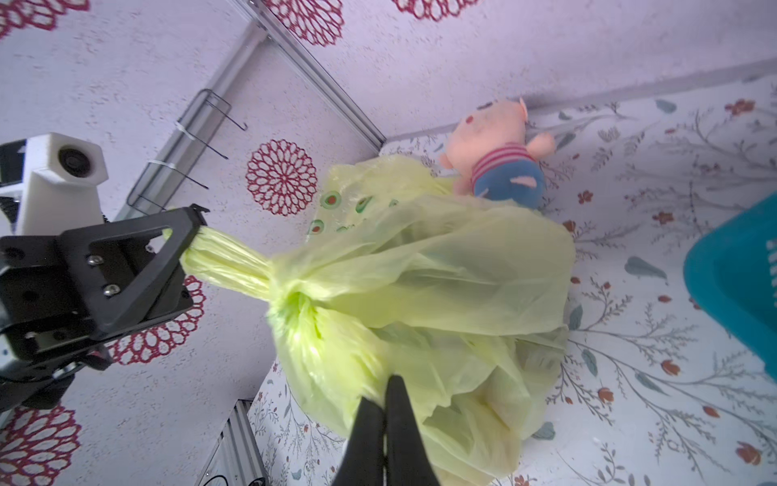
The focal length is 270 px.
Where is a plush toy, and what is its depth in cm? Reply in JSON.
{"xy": [489, 152], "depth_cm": 36.7}
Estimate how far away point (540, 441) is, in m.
0.262
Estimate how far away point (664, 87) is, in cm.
33.5
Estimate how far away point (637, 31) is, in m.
0.326
